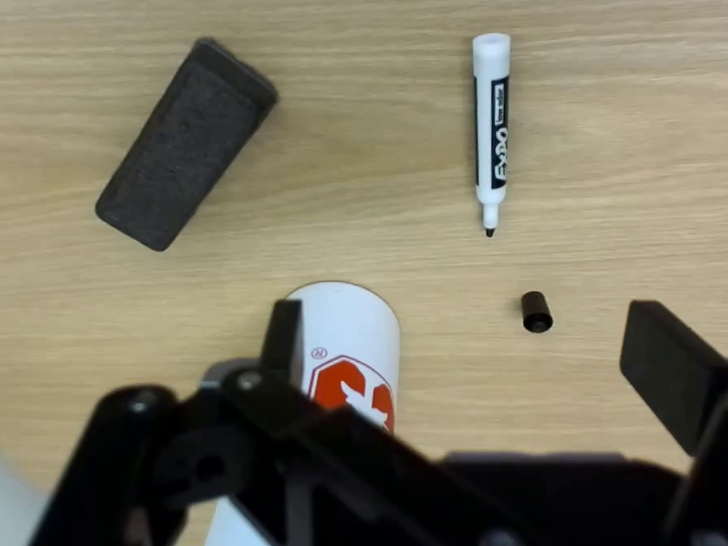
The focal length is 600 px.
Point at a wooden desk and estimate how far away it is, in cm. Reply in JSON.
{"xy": [717, 165], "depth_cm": 32.9}
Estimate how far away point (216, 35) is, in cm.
31.6
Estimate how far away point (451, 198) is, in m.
0.358
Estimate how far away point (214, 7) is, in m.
0.308
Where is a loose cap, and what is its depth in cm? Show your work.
Location: (537, 313)
Opposite edges: (533, 291), (539, 332)
Apparent size = √((539 - 533)² + (332 - 291)²) = 41 px
Real size ≈ 2.7 cm
Distance from the camera = focal length × real size / apparent size = 600 × 2.7 / 41 = 39.5 cm
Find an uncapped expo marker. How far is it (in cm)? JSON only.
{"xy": [490, 128], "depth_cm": 31.2}
